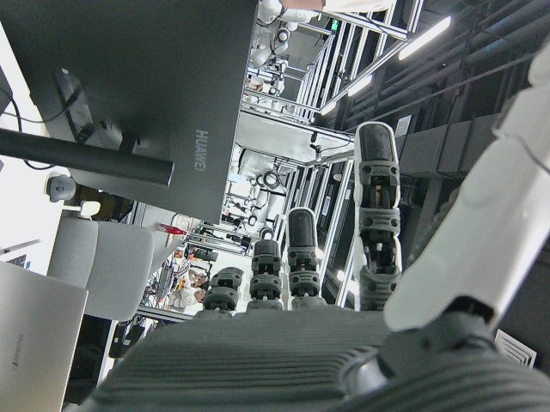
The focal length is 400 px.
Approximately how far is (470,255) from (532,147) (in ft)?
0.084

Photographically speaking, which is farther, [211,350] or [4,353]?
[4,353]

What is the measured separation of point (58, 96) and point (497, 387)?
635mm

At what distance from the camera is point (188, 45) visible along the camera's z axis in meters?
0.452

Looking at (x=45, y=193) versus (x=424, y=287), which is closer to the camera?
(x=424, y=287)

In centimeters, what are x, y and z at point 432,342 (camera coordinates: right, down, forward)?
(3.0, 2.5, 7.5)

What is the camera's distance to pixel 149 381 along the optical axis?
0.274ft

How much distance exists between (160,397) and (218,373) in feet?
0.041

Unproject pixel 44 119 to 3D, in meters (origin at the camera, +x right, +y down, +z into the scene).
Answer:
(-0.362, -0.139, 0.620)

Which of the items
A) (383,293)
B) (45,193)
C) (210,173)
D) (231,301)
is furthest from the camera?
(45,193)

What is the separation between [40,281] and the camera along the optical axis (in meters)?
0.710

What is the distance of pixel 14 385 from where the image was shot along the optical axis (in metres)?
0.717

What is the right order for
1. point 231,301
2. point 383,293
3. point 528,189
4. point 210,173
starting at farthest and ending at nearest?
point 210,173
point 231,301
point 383,293
point 528,189

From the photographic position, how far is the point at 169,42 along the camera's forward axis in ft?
1.489

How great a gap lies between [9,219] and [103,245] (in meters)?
0.997

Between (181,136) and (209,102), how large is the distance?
8.8 centimetres

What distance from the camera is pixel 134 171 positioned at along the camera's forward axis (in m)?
0.563

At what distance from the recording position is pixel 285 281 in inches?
9.59

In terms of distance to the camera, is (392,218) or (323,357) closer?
(323,357)

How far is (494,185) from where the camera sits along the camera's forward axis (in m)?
0.082

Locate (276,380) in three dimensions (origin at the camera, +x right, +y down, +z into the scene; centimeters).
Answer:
(0.0, 3.5, 8.0)

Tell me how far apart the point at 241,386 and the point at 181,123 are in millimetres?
519

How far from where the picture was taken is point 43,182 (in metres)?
0.878
